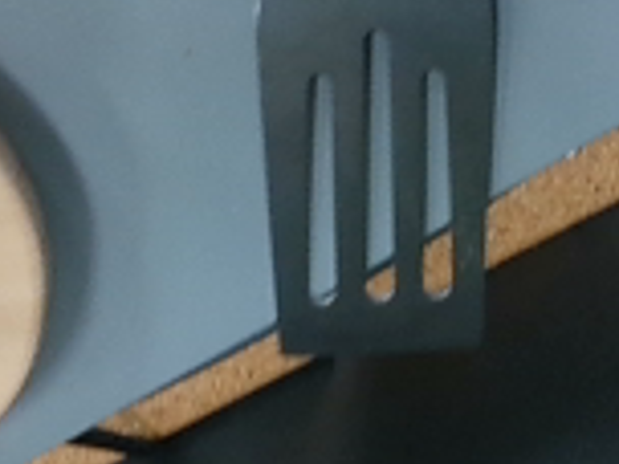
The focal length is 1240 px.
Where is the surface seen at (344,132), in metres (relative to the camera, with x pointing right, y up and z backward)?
(0.006, 0.018, -0.230)

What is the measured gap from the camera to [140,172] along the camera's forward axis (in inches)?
9.30

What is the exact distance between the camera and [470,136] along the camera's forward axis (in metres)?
0.230

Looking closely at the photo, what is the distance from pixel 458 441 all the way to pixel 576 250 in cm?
10.6

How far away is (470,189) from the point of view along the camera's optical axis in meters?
0.236

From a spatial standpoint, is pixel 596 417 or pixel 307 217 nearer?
pixel 307 217

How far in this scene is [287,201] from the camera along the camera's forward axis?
23.7cm

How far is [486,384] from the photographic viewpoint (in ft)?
1.515

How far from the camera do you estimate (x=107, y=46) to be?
0.736 ft

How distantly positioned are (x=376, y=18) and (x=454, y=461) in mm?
249

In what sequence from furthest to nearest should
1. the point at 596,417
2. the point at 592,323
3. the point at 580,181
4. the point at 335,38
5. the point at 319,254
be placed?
the point at 580,181
the point at 592,323
the point at 596,417
the point at 319,254
the point at 335,38

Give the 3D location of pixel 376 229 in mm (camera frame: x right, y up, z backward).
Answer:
(13, 0, -242)

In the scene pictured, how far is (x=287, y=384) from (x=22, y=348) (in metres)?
0.332

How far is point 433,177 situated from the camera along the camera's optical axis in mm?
236

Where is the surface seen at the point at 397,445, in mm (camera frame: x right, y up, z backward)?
(33, -79, -464)

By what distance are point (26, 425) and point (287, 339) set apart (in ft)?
0.187

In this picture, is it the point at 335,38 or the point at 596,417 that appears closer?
the point at 335,38

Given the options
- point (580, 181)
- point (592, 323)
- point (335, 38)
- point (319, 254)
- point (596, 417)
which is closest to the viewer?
point (335, 38)

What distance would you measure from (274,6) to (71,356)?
8.6 cm

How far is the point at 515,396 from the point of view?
44.6 centimetres

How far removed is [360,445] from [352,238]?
0.253m

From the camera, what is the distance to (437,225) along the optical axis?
0.792 feet
